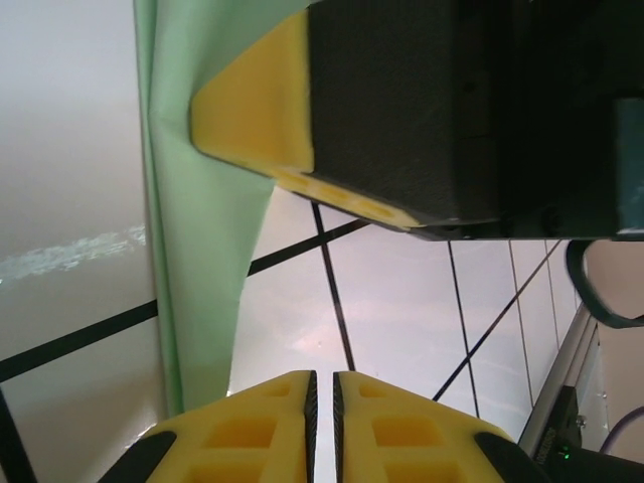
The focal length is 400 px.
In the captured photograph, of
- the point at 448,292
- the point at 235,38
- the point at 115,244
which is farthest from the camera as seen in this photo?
the point at 448,292

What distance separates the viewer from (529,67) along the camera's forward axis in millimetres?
82

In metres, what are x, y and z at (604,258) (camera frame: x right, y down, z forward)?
(0.388, 0.019, 0.538)

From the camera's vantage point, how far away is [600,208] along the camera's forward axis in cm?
6.9

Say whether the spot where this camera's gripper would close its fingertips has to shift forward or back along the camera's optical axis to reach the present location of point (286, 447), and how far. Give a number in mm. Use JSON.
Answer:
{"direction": "back", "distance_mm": 33}

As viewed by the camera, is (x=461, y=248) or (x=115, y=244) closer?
(x=115, y=244)

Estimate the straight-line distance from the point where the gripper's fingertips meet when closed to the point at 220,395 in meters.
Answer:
0.034

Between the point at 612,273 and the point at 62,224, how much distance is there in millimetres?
643

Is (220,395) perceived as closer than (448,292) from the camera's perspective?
Yes

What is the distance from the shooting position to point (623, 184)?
0.215 feet

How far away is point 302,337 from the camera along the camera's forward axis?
0.135 meters

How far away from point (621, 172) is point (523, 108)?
0.026m

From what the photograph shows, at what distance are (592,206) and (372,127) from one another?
0.043m

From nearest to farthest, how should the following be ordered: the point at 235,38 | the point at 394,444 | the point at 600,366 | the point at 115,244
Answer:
1. the point at 394,444
2. the point at 115,244
3. the point at 235,38
4. the point at 600,366

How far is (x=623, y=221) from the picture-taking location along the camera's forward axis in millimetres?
66

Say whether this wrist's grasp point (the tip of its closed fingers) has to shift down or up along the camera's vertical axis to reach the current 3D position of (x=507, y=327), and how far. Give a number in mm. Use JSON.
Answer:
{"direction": "down", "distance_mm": 26}

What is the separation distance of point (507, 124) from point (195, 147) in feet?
0.254

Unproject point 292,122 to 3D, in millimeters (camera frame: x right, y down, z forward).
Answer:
(-6, -25, 81)

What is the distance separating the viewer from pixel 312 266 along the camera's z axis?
141 millimetres

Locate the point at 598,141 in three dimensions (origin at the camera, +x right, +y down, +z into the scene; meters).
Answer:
(0.049, -0.018, 0.069)

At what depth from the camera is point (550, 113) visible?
79 mm

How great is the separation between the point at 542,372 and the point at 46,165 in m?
0.392

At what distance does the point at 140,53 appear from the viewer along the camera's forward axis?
0.323 ft

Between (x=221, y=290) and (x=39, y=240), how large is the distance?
1.77 inches

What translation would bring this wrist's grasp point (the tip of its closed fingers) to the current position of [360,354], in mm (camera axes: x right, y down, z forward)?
(15, 10, 65)

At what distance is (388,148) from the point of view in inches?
3.15
